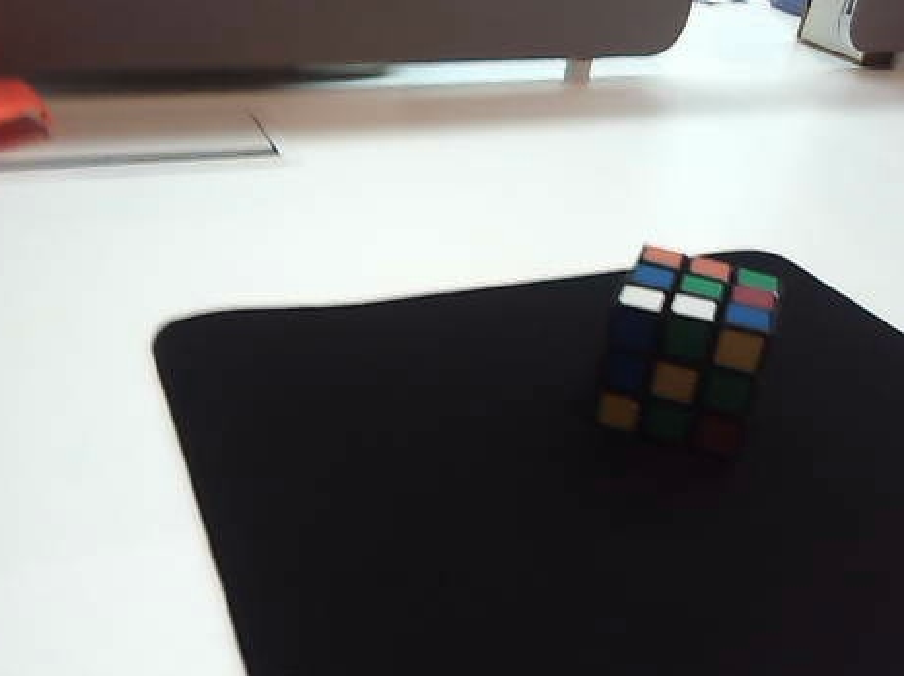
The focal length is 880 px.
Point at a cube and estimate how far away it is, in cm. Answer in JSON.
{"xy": [691, 319], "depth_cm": 33.2}
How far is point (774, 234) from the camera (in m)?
0.559
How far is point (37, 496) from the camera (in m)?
0.316
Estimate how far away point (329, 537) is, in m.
0.306
